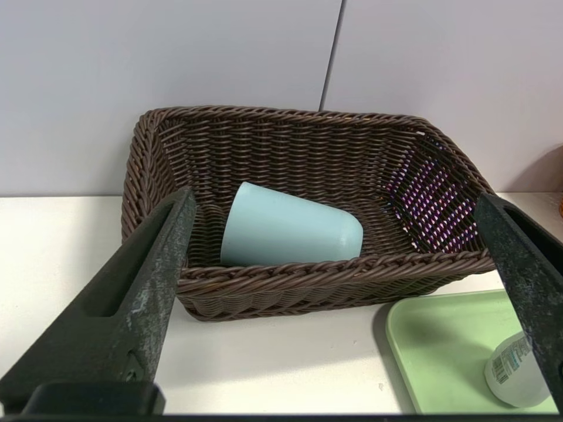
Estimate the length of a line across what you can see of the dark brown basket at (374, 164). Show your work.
Actual size ≈ 18.7 cm
Edge pixels: (305, 111), (309, 311)
Size in pixels = sqrt((309 - 305)^2 + (311 - 111)^2) = 200 px
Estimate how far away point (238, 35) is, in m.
0.313
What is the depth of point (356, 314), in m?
0.334
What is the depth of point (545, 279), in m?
0.086
